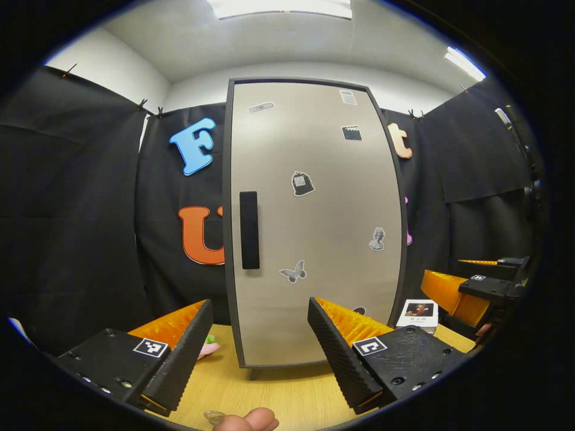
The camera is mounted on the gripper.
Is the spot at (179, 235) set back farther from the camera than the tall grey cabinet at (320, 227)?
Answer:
yes
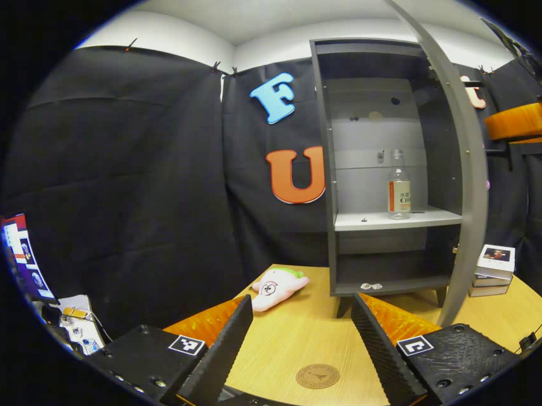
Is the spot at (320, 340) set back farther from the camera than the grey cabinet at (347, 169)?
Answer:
no
